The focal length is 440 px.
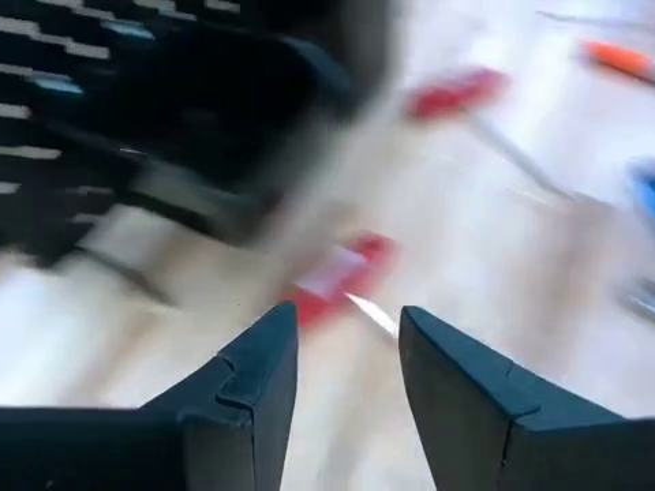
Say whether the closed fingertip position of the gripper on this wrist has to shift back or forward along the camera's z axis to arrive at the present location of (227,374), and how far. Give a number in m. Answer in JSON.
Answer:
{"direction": "back", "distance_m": 0.042}

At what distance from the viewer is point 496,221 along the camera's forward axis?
0.287 metres

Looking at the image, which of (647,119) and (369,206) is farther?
(647,119)

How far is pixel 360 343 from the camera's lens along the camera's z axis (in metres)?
0.242

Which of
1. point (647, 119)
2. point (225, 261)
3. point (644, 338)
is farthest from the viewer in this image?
point (647, 119)

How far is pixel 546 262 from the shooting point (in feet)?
0.871

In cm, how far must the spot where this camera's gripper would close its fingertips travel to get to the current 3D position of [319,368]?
13.3

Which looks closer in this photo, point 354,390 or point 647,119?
point 354,390

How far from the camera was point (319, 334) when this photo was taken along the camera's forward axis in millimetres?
246

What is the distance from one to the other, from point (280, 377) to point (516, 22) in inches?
19.08

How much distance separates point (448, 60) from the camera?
1.357 feet

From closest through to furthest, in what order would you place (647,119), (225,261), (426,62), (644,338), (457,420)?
(457,420)
(644,338)
(225,261)
(647,119)
(426,62)

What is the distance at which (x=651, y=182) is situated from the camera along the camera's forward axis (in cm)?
30.2

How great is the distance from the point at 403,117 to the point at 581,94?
14.8cm

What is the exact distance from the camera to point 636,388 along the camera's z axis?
0.219m

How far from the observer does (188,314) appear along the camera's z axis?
0.260 meters

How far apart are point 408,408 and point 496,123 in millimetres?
240

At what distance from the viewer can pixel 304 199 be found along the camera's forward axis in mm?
310

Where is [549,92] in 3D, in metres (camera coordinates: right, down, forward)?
(0.184, -0.127, 0.373)

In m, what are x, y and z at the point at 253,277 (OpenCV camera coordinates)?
(-0.046, 0.020, 0.273)

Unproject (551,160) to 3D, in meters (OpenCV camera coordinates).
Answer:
(0.161, -0.061, 0.323)

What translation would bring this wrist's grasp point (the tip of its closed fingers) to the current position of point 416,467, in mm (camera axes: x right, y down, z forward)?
(35, 82, 93)

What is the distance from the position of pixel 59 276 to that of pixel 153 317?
0.082 metres

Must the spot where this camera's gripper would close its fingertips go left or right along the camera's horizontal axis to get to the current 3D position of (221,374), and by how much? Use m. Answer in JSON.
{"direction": "left", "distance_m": 0.022}

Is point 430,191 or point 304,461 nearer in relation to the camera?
point 304,461

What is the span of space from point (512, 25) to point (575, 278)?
0.303 meters

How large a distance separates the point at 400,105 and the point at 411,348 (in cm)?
31.4
